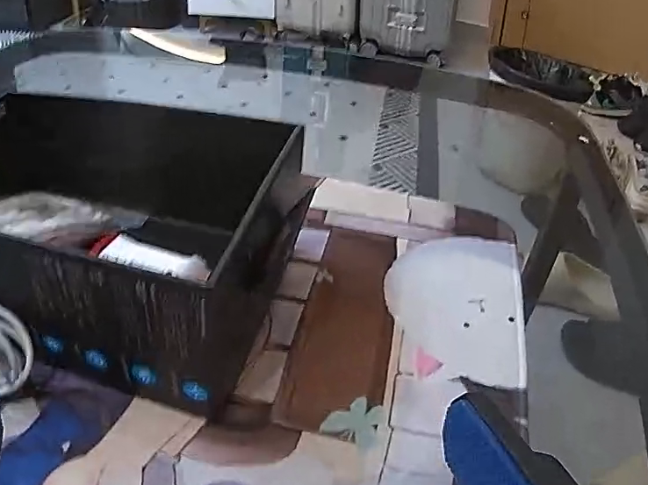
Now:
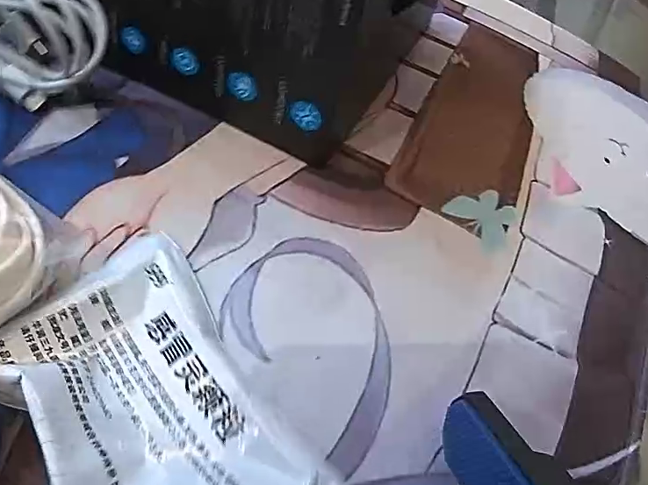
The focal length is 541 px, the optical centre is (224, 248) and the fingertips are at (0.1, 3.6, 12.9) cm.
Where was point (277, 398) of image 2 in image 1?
out of view
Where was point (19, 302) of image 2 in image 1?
out of view
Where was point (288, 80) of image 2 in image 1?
[176, 370]
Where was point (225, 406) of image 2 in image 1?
out of view
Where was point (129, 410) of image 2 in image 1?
out of view
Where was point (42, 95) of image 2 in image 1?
out of view
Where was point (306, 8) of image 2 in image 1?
[175, 326]
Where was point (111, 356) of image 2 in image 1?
out of view
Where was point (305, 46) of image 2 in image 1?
[181, 351]
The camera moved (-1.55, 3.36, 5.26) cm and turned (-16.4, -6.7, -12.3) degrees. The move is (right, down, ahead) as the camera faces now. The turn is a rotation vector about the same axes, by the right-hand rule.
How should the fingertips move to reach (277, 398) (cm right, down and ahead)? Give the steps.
Match in image 1: out of view, so can't triangulate
Depth ≈ 12.3 cm
Right of the camera = (x - centre x) * depth / focal length = (277 - 224) * 12.3 / 541 = 1.2 cm
Down from the camera = (y - centre y) * depth / focal length = (398 - 248) * 12.3 / 541 = 3.4 cm
Offset = (right, down, depth) - fingertips = (1.2, 3.4, 12.3) - (0.1, 3.6, 12.9) = (1.1, -0.2, -0.6) cm
Would closing now pinch that exact spot? yes
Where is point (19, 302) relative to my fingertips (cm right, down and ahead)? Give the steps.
Match in image 1: out of view, so can't triangulate
Depth ≈ 11.6 cm
Right of the camera ≈ -4.6 cm
Down from the camera ≈ 1.2 cm
Offset = (right, down, depth) - fingertips = (-4.6, 1.2, 11.6) - (0.1, 3.6, 12.9) = (-4.7, -2.4, -1.3) cm
Would closing now pinch that exact spot? no
